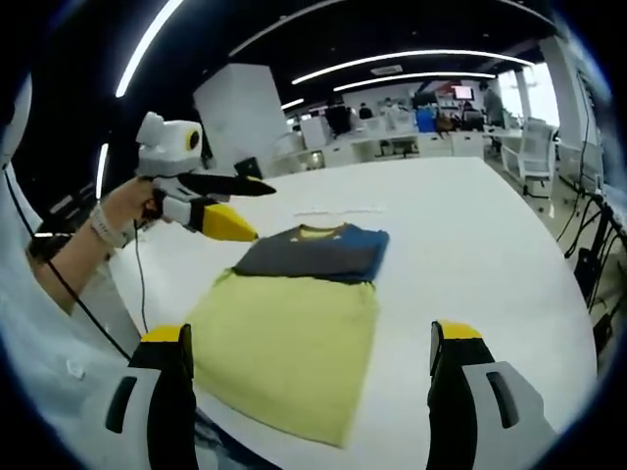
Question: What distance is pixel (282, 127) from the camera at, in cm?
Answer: around 331.2 cm

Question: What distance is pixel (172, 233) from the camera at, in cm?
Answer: around 102.4 cm

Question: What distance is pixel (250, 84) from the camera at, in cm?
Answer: around 264.8 cm

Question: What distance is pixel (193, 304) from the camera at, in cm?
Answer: around 40.0 cm

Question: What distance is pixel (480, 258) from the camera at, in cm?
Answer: around 27.3 cm

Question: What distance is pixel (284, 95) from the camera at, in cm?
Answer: around 516.7 cm

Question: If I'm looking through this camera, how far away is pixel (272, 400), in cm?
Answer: around 18.8 cm

